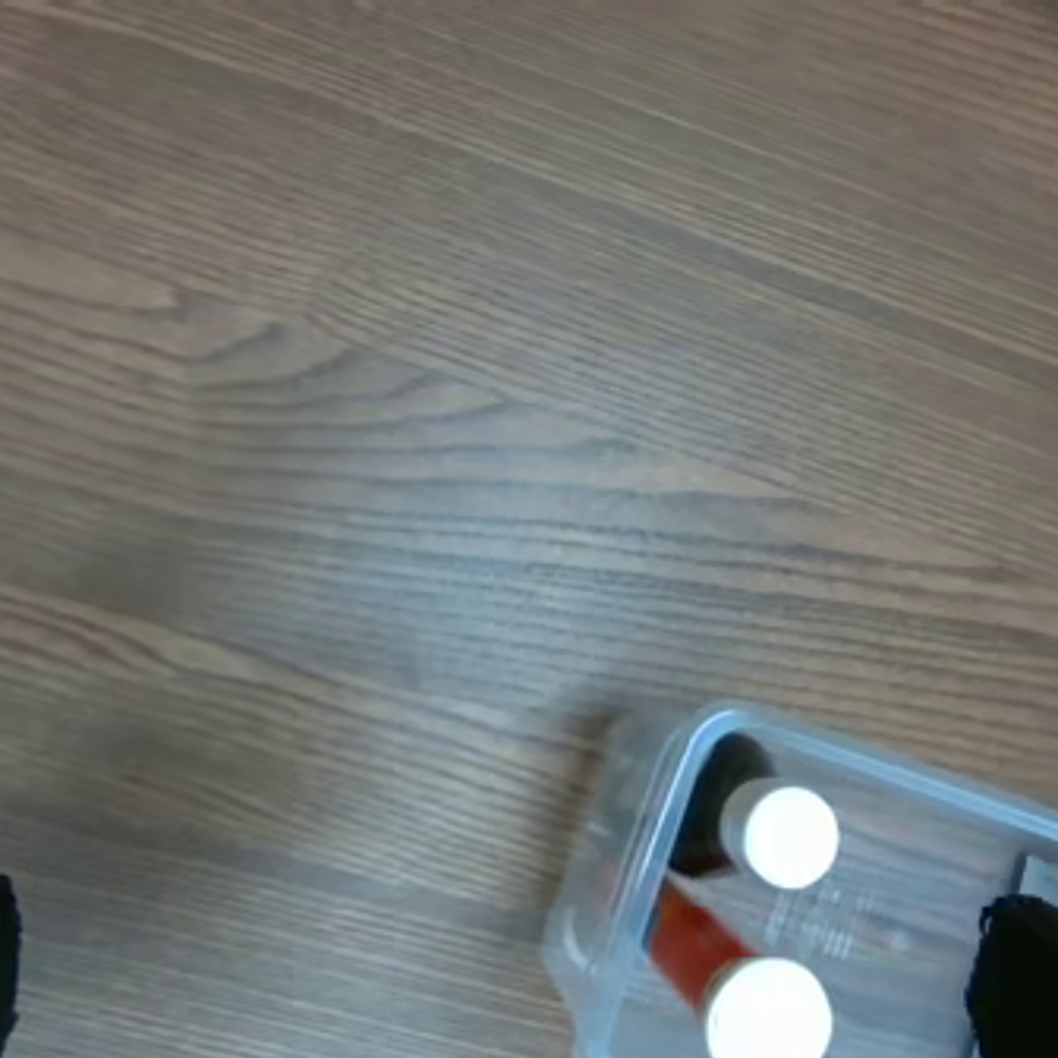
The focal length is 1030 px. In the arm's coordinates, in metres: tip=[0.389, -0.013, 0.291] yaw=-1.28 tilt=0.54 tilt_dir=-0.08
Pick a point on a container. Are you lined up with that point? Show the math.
Container: at (946, 845)
Going straight down, the gripper lands at: (321, 696)
Gap right in the image ~ 0.265 m
Gap up in the image ~ -0.067 m
Image right, in the arm's axes = (cos(yaw), sin(yaw)) = (cos(-1.28), sin(-1.28)) = (0.287, -0.958)
Image up, in the arm's axes = (-sin(yaw), cos(yaw)) = (0.958, 0.287)
Move = gap right * image right + gap up * image up = 0.265 * (0.287, -0.958) + (-0.067) * (0.958, 0.287) = (0.012, -0.273) m
New position = tip + move = (0.389, -0.013) + (0.012, -0.273) = (0.401, -0.286) m
Distance to move = sqrt(0.012**2 + (-0.273)**2) = 0.273 m
Lined up (within 0.02 m)? 0.273 >= 0.02, so no
